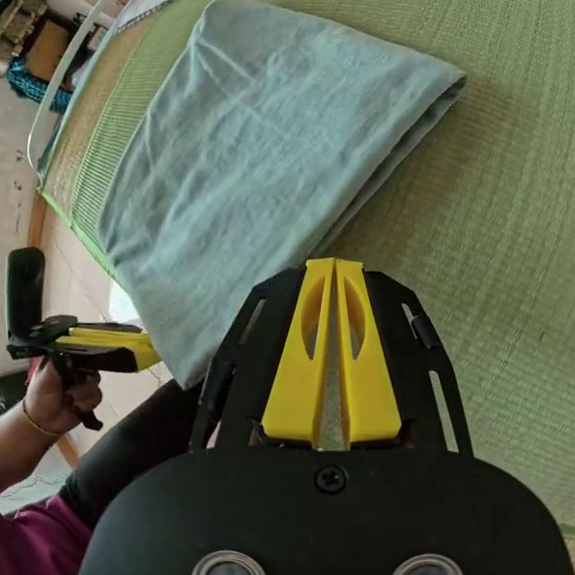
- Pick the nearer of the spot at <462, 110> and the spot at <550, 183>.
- the spot at <550, 183>
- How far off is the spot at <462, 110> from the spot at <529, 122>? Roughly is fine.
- 9 centimeters
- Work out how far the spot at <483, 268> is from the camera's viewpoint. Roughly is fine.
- 24 centimeters
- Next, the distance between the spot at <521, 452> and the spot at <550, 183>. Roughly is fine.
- 33 centimeters
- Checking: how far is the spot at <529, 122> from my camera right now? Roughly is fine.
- 20 centimeters
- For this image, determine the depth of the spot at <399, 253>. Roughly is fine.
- 28 centimeters
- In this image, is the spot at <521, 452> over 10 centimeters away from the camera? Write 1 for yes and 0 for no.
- 1
